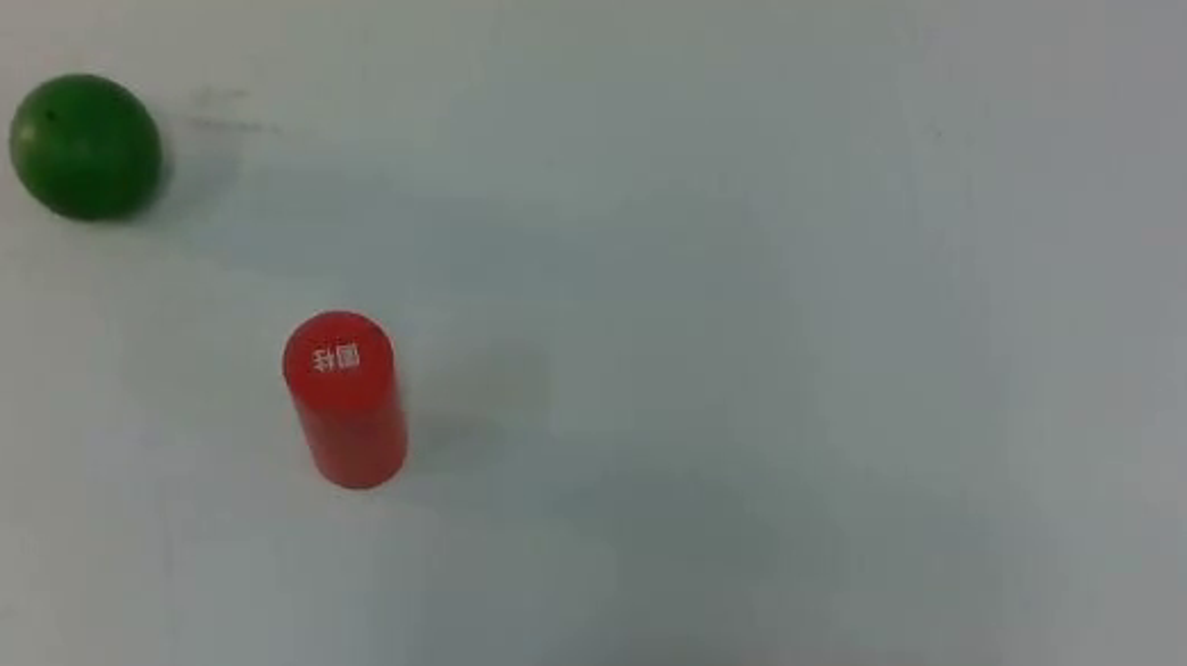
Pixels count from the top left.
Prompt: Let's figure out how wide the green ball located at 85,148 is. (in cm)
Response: 4.4 centimetres

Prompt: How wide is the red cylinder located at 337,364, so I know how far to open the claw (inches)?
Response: 1.0 inches

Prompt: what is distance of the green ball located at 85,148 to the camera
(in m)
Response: 0.418 metres

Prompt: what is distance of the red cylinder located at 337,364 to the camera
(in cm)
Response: 36.1 centimetres

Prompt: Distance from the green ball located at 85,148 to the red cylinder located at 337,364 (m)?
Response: 0.122 metres

